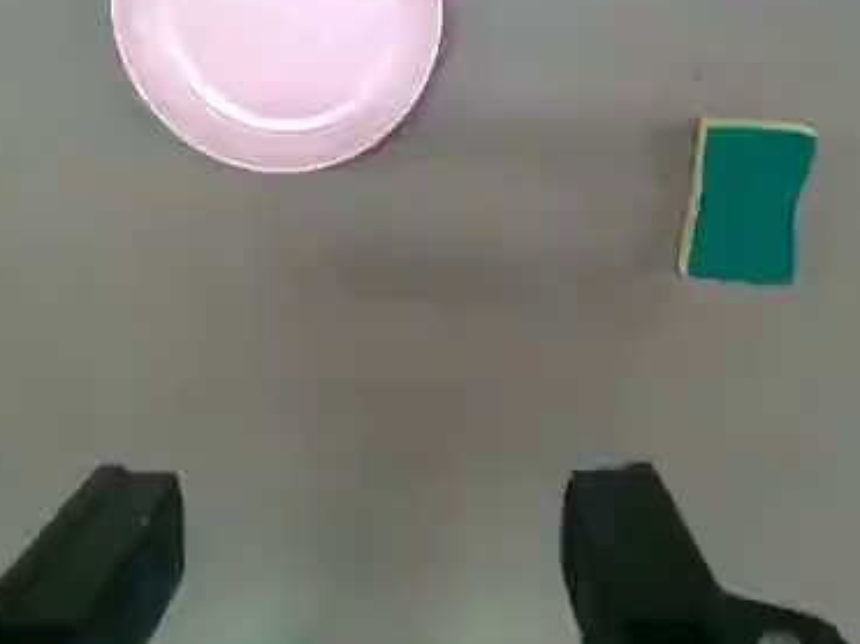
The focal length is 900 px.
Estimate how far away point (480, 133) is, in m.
0.576
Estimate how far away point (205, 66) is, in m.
0.562
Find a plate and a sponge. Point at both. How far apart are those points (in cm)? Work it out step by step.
Plate: pixel (277, 1), depth: about 55.2 cm
Sponge: pixel (749, 202), depth: about 55.8 cm
Gap across the image: about 31.9 cm
Depth gap = 55.8 - 55.2 = 0.6 cm
Total distance = sqrt(gap across the image^2 + depth gap^2) = sqrt(31.9^2 + 0.6^2) = 31.9 cm
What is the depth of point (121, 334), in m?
0.620
